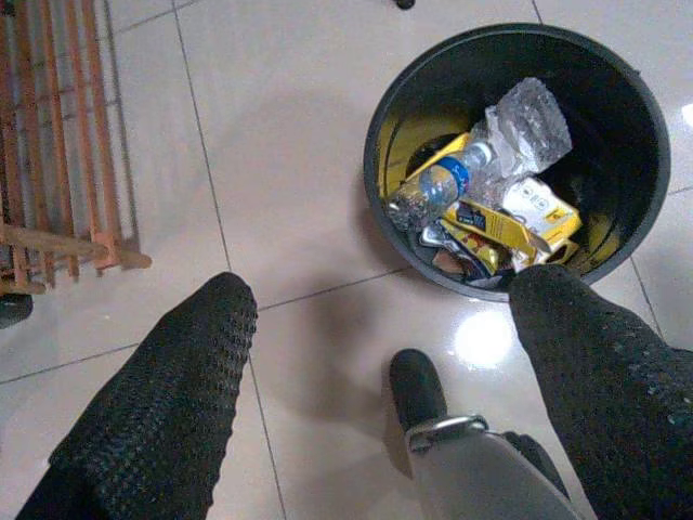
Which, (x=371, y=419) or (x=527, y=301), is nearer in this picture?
(x=527, y=301)

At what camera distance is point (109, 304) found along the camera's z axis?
66.2cm

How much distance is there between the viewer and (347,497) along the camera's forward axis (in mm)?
583

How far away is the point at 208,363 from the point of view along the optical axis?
7.4 cm

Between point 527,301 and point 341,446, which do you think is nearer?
point 527,301

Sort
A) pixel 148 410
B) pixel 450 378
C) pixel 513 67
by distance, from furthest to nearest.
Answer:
pixel 450 378 → pixel 513 67 → pixel 148 410

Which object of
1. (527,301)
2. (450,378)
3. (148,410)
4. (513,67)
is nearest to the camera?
(148,410)

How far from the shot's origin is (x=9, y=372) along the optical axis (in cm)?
67.5

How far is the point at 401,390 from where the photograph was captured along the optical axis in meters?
0.577

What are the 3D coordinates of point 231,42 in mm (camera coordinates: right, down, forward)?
(-189, -349, 697)

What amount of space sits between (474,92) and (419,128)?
0.072 meters

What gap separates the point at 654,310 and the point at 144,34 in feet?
2.879

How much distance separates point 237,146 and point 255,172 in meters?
0.052

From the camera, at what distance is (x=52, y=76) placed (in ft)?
2.189

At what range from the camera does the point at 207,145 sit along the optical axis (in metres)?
0.678

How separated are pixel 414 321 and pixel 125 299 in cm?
43.4

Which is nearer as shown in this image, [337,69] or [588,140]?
[588,140]

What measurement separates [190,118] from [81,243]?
10.86 inches

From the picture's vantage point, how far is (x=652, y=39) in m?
0.613

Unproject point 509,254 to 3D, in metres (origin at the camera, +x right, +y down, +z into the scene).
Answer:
(0.191, -0.007, 0.517)

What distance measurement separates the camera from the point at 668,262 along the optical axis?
573mm

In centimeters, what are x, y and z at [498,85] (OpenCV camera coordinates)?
(16.4, -19.2, 47.5)

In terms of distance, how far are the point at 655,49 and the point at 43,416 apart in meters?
1.042
